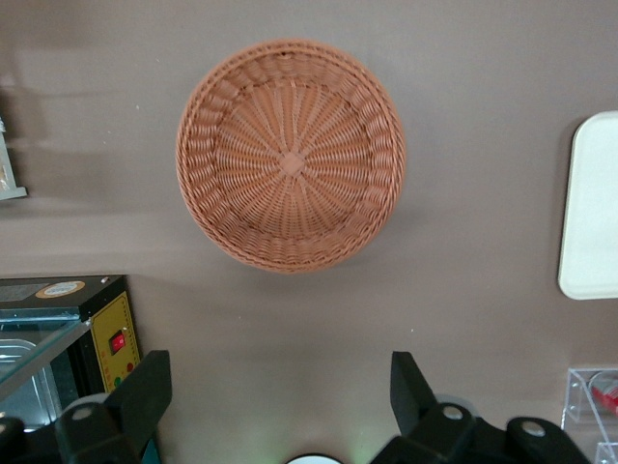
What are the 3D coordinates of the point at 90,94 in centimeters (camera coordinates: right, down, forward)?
(-30.8, -19.9, 51.7)

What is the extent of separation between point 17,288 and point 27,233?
87mm

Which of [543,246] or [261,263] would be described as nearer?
[261,263]

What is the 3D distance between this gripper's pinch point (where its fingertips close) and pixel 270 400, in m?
0.529

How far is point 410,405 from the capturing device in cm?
11.7

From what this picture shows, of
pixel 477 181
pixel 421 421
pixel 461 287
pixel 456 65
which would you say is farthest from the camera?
pixel 461 287

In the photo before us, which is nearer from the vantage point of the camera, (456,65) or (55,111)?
(456,65)

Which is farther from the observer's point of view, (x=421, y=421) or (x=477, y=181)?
(x=477, y=181)

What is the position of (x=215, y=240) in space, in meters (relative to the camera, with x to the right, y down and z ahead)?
(-0.129, 0.004, 0.504)

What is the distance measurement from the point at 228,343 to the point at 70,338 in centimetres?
23.0

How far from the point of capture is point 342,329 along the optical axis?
596 millimetres

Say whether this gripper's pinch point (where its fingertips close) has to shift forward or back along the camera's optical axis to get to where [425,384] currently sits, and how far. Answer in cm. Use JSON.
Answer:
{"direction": "back", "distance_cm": 4.2}

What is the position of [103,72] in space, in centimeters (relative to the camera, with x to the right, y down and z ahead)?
(-28.5, -22.5, 50.9)

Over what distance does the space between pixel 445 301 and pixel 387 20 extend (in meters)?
0.403

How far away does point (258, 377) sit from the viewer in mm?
626

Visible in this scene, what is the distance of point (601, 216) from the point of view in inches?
20.83

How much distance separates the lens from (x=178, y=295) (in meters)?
0.593

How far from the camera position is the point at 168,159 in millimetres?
536

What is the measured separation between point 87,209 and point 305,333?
15.13 inches

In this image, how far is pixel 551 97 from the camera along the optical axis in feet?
1.617

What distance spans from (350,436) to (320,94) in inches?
22.08

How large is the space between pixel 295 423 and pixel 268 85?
0.547 meters

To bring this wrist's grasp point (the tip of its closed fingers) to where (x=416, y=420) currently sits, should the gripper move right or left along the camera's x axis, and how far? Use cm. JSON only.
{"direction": "right", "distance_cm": 4.4}

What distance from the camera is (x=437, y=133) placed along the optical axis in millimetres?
511

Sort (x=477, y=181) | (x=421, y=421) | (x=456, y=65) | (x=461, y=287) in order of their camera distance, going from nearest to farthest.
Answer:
(x=421, y=421), (x=456, y=65), (x=477, y=181), (x=461, y=287)

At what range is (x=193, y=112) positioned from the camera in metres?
0.465

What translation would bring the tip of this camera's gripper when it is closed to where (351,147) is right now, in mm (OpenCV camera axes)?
(66, -174, 346)
